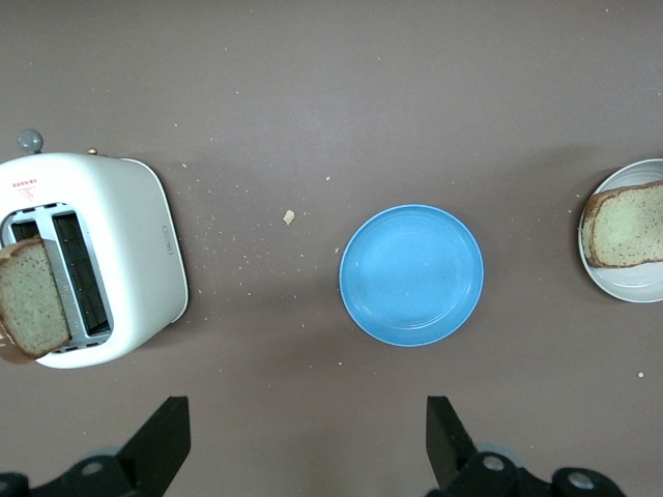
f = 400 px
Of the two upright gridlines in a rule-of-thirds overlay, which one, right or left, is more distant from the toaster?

Right

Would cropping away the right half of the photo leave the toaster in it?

Yes

